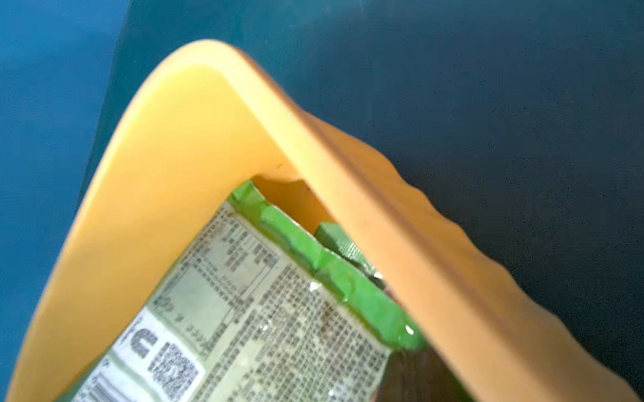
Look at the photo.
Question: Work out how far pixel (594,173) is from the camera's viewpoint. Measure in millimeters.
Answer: around 79 millimeters

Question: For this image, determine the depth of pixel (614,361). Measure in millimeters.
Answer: around 72 millimeters

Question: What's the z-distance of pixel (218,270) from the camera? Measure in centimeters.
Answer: around 12.7 centimeters

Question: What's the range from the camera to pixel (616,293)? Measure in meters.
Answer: around 0.073 meters

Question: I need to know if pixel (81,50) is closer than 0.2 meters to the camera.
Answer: nope

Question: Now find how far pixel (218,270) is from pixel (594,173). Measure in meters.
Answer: around 0.113 meters

